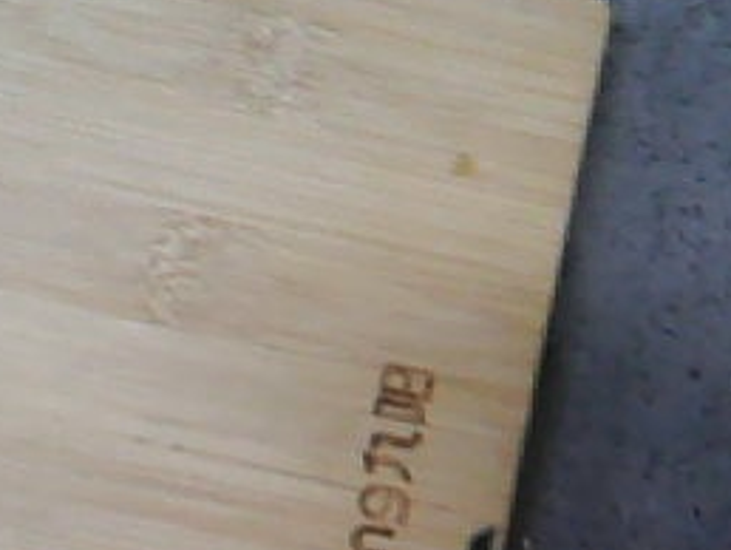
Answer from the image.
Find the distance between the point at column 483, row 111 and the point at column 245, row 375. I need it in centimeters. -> The straight-line distance between the point at column 483, row 111 and the point at column 245, row 375 is 7.0 centimeters.
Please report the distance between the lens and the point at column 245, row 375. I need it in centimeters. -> Looking through the camera, the point at column 245, row 375 is about 25.7 centimeters away.
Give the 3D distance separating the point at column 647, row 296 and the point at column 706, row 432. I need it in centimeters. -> Taking depth into account, the point at column 647, row 296 and the point at column 706, row 432 are 3.0 centimeters apart.
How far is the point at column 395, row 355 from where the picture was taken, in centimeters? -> The distance between the camera and the point at column 395, row 355 comes out to 26.0 centimeters.
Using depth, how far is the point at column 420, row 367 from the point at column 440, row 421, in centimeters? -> Measured point to point, the point at column 420, row 367 and the point at column 440, row 421 are 1.1 centimeters apart.
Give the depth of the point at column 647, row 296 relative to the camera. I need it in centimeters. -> The point at column 647, row 296 sits 28.5 centimeters from the camera.
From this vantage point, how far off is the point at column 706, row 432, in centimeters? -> Measured from the camera, the point at column 706, row 432 is 27.8 centimeters away.
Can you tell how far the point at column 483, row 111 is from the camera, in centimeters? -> The z-distance from the camera to the point at column 483, row 111 is 27.5 centimeters.
